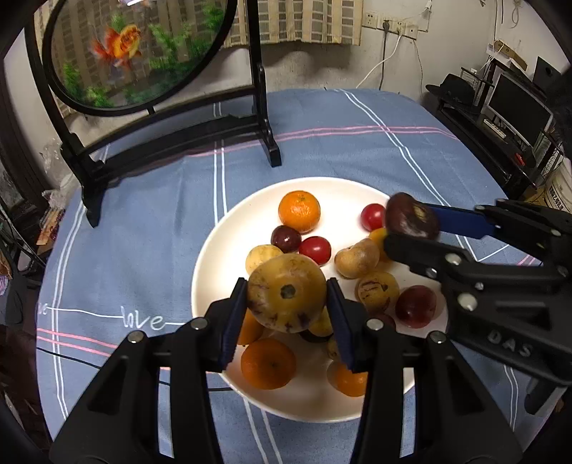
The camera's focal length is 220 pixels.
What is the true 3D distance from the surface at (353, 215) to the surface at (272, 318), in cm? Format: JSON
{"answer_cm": 17.8}
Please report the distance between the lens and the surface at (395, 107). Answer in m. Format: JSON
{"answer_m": 0.412}
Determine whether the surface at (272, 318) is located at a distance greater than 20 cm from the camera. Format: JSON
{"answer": false}
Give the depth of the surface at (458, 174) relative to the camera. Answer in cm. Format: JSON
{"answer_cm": 29.3}
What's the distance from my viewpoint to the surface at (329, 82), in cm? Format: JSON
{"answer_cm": 86.5}
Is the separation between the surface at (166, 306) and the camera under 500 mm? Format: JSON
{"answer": true}
